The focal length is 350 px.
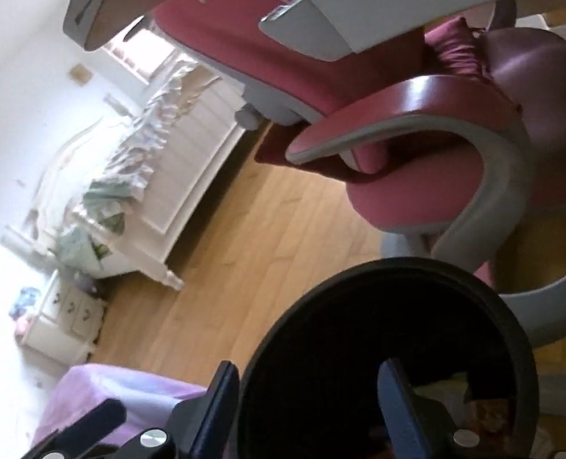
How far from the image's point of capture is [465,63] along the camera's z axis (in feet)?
1.68

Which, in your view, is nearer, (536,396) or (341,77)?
(536,396)

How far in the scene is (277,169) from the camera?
188.9cm

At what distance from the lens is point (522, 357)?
196 millimetres

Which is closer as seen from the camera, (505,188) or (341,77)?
(505,188)

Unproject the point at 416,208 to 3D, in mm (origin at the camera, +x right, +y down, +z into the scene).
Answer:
(171, -31, 433)

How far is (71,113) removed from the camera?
11.320 ft

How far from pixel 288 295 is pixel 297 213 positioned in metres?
0.41

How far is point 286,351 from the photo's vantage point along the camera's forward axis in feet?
1.27

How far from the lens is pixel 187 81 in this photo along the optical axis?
204.2 centimetres

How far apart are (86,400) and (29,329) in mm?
2698

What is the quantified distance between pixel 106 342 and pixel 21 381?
0.88 m

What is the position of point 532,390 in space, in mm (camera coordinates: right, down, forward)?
(172, 104, 179)

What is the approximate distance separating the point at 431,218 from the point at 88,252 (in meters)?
2.49

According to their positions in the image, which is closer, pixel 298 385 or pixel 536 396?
pixel 536 396

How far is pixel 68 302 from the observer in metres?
2.60

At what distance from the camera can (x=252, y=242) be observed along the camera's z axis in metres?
1.58

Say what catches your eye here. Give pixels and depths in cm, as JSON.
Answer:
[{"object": "bin", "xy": [524, 340], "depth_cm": 20.4}]
